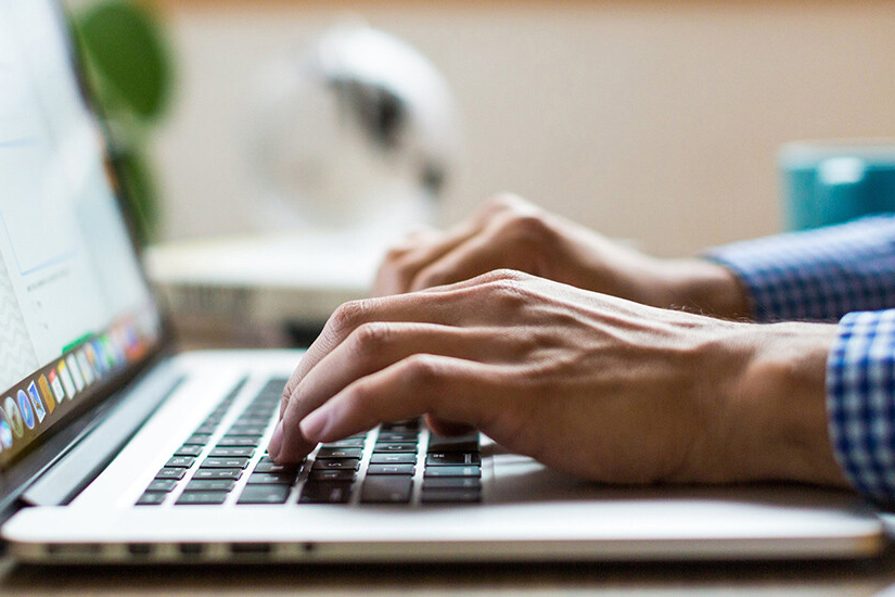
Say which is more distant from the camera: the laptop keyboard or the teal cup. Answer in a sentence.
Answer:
Seen from the camera, of the laptop keyboard and the teal cup the further one is the teal cup.
